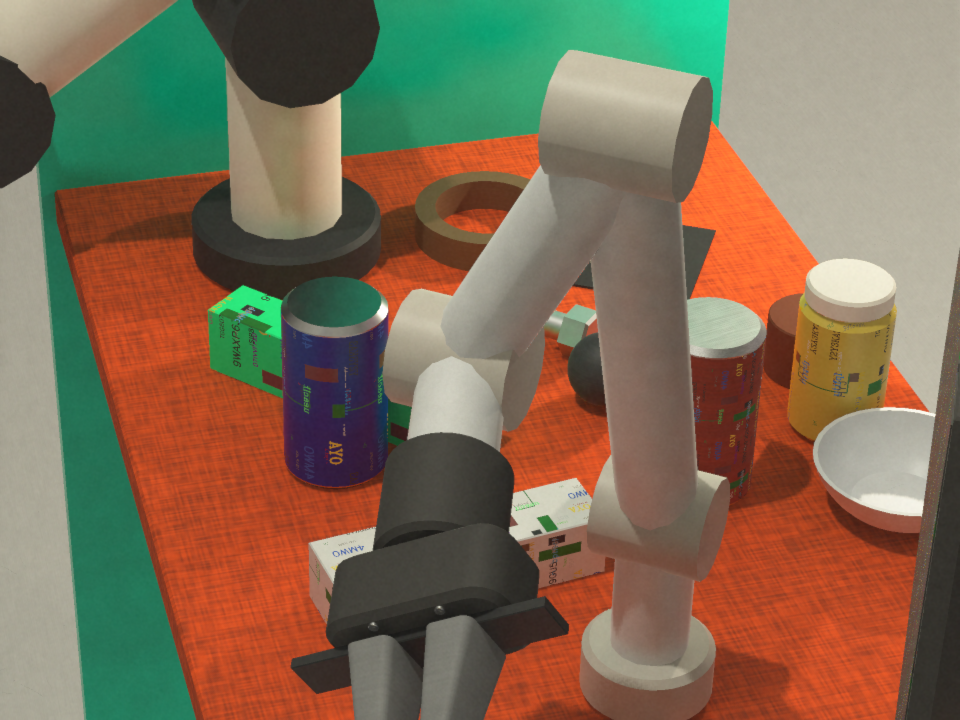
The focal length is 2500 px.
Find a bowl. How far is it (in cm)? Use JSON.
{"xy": [878, 465], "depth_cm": 159.9}
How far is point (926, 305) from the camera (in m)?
3.24
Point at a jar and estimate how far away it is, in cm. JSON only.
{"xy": [841, 343], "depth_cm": 157.6}
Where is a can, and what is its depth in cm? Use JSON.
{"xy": [334, 382], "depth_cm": 152.6}
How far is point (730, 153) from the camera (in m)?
1.95
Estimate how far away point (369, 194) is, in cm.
181.8
